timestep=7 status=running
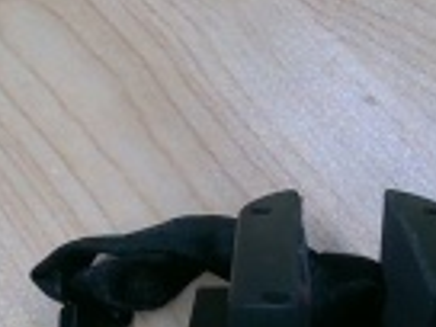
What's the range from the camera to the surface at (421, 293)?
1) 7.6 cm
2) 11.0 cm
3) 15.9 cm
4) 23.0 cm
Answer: 1
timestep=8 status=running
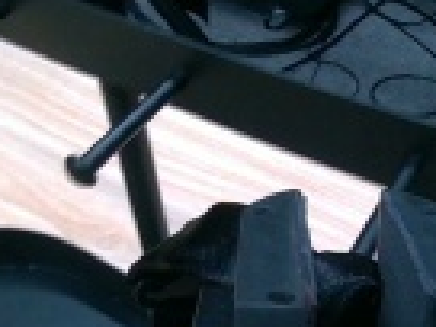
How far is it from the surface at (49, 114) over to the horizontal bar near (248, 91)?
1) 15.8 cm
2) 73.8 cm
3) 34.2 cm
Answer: 3
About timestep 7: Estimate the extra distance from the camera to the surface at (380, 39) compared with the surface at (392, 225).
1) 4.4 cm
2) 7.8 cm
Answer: 1
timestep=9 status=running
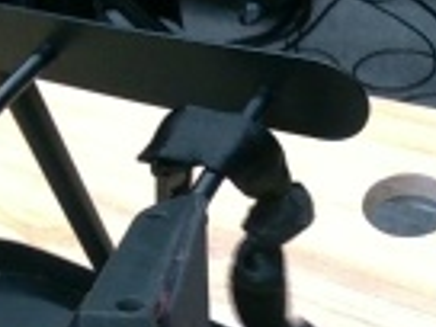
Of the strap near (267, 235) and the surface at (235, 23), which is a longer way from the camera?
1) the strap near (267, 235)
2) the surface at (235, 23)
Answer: 2
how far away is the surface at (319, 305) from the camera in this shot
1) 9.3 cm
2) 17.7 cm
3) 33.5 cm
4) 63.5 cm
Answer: 3
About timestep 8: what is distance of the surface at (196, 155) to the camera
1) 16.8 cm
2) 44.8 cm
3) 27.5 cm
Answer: 2
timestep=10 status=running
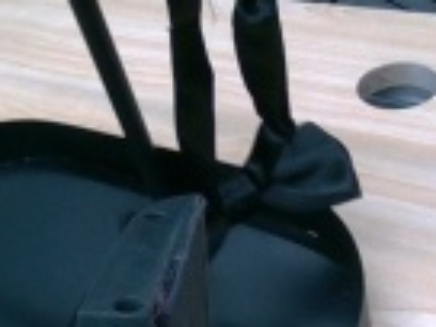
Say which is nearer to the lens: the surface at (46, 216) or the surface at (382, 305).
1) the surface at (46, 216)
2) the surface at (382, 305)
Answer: 2
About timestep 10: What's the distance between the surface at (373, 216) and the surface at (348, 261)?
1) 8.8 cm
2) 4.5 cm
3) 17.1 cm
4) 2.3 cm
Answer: 2
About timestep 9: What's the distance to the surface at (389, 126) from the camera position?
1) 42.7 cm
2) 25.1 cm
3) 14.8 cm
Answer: 1
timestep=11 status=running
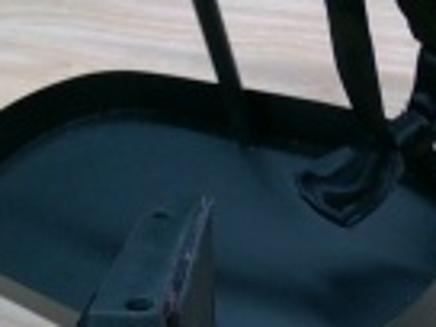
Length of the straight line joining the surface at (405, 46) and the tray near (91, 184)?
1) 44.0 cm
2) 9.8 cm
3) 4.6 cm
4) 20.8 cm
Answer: 4
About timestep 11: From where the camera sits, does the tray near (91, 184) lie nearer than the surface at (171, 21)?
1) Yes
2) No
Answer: 1
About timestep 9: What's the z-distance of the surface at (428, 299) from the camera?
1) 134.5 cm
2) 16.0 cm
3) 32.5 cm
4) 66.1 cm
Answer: 3
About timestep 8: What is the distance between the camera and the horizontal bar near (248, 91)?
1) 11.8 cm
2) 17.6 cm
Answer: 2
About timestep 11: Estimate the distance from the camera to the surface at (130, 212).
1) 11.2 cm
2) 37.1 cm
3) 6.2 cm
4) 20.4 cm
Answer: 2
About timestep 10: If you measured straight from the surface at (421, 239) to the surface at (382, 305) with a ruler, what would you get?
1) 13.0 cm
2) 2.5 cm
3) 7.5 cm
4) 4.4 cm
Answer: 4
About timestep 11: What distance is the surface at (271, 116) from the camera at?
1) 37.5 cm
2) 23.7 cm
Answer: 1
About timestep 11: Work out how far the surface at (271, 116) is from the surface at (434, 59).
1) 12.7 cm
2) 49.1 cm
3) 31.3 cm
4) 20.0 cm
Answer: 1
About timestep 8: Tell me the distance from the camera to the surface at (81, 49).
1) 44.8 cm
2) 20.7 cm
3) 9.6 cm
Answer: 2
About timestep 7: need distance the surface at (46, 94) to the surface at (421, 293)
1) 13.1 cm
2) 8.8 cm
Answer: 2
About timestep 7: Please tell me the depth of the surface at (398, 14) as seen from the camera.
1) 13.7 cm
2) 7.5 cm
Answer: 1
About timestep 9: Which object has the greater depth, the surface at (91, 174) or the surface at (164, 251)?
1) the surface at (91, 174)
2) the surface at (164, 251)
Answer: 1
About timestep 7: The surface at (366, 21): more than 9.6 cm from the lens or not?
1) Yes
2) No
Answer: 1
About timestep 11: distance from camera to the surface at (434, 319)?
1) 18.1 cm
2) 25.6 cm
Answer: 2
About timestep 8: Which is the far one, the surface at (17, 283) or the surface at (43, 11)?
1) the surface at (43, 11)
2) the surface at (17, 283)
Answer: 2
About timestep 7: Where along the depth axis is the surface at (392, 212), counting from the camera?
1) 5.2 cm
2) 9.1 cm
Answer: 2
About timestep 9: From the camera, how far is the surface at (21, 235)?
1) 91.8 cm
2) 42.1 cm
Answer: 2
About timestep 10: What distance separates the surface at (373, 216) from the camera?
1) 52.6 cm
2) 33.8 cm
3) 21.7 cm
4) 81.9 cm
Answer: 2
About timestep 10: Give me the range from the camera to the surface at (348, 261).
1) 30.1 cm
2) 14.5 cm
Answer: 1
